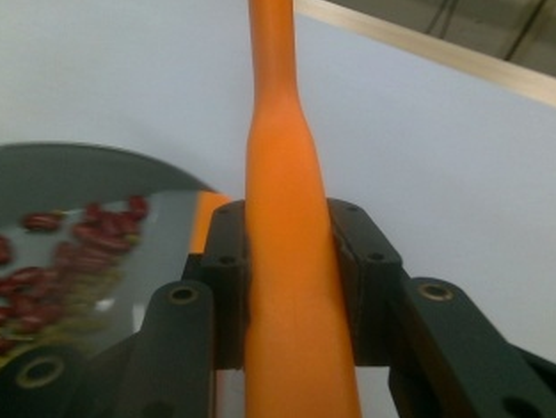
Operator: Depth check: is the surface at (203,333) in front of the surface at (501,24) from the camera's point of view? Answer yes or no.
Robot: yes
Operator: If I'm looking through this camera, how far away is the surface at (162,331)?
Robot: The camera is 6.1 cm from the surface at (162,331).
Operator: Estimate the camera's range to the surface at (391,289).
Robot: 7.9 cm or so.
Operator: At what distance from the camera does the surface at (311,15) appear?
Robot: Close to 39.9 cm.
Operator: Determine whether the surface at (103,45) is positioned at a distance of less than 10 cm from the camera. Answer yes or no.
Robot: no
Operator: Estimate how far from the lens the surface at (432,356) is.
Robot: Roughly 6.0 cm.
